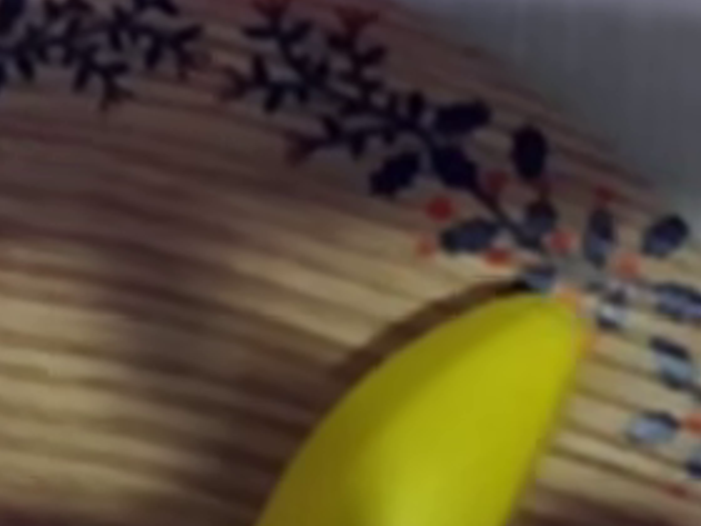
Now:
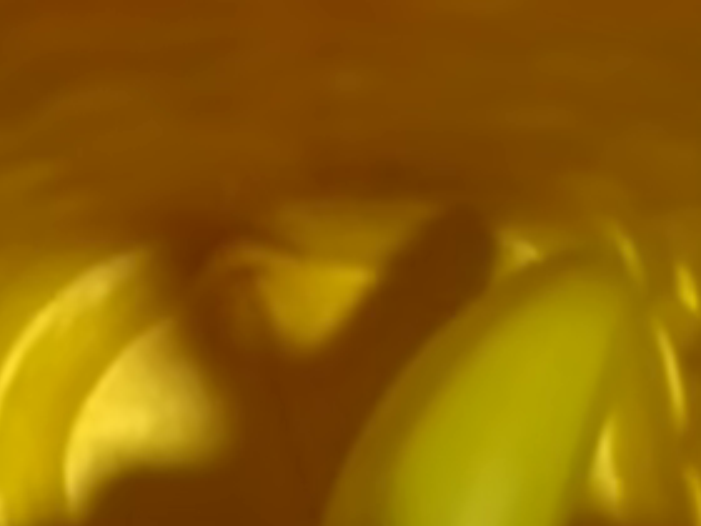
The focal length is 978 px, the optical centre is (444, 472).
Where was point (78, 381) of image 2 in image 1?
out of view
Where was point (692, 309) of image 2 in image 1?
out of view
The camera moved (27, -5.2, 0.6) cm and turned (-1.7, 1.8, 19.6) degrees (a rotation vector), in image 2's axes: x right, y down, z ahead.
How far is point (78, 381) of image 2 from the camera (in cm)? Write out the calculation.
In image 1: out of view, so can't triangulate
Depth ~ 16.8 cm
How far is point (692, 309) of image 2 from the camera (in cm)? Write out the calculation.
In image 1: out of view, so can't triangulate
Depth ~ 16.4 cm
